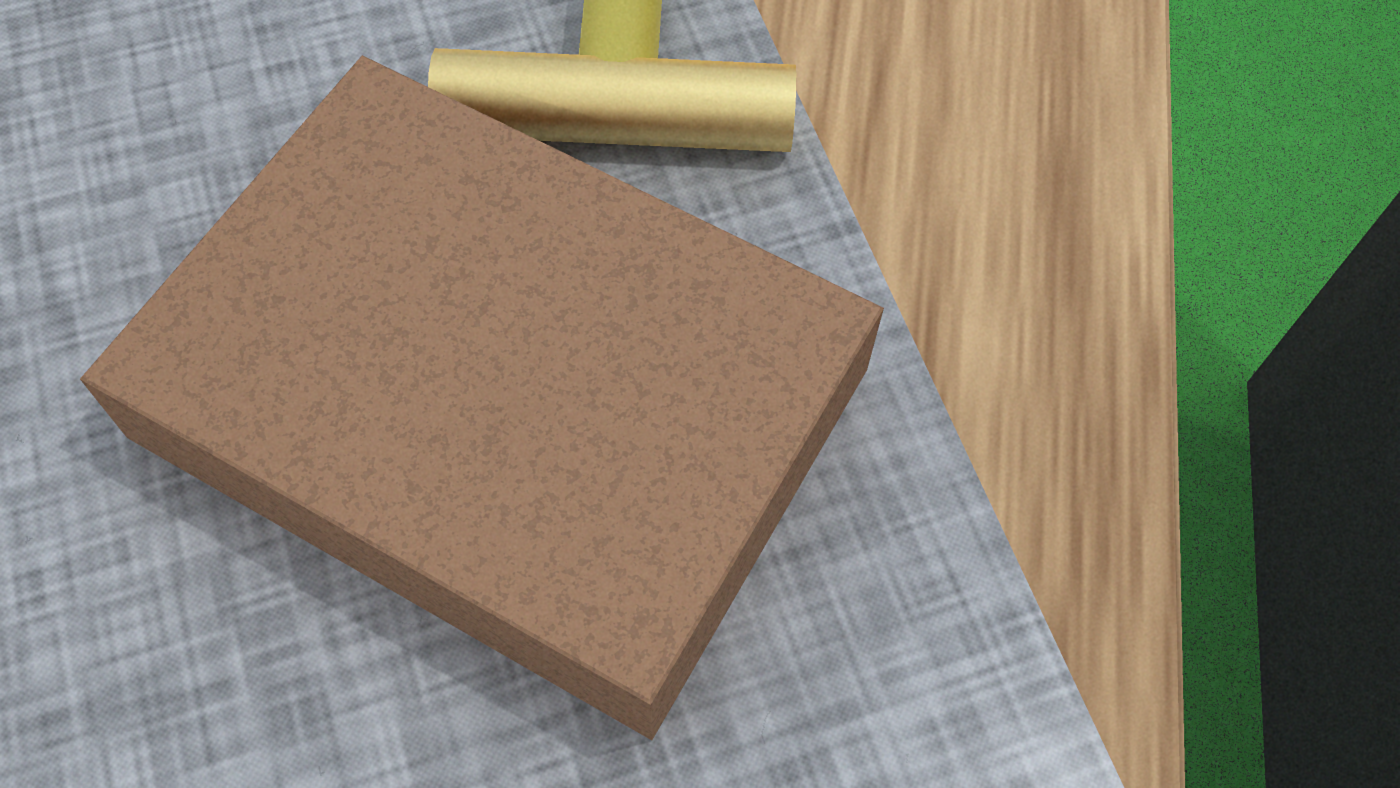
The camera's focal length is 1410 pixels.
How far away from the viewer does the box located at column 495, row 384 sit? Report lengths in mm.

363

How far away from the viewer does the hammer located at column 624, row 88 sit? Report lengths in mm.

422

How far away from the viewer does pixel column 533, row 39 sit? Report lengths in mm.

462

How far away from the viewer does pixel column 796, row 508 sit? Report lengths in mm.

389

